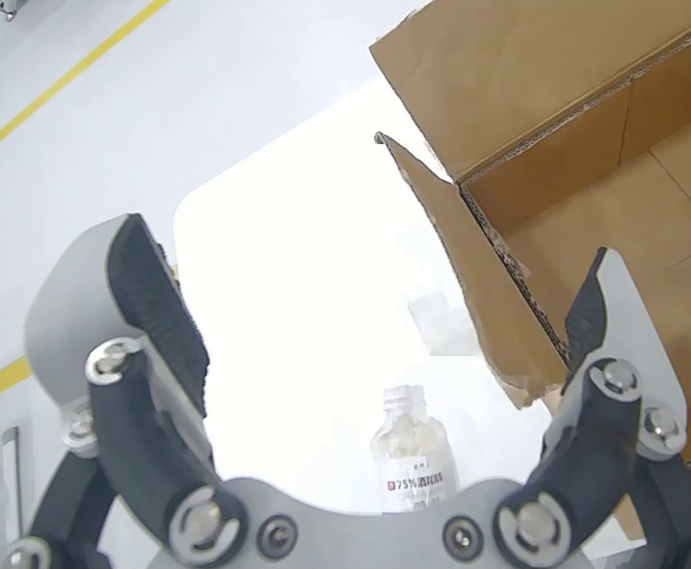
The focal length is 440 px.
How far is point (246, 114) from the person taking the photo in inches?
62.18

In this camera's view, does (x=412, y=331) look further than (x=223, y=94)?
No

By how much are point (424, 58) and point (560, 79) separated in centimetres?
9.6

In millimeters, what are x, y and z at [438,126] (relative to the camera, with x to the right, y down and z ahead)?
(68, -116, 307)

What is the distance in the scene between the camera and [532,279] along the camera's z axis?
0.439 metres

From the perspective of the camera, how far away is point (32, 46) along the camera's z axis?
2514 millimetres

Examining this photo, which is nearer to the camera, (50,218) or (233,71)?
(233,71)

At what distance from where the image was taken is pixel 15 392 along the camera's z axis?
180.8 cm

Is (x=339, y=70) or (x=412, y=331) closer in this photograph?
(x=412, y=331)

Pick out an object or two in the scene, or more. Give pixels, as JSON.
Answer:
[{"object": "small clear bag", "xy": [436, 318]}, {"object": "small clear bottle", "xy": [413, 447]}]

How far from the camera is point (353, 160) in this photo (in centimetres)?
56.8

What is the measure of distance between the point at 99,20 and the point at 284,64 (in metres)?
1.429

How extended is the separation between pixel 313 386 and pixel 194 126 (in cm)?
148.2

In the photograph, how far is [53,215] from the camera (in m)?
1.977

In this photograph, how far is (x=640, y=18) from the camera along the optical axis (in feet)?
0.814

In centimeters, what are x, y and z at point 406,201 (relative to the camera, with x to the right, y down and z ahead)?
(7.5, -10.0, 52.3)

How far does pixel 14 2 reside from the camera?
9.154ft

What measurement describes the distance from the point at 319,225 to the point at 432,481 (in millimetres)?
322
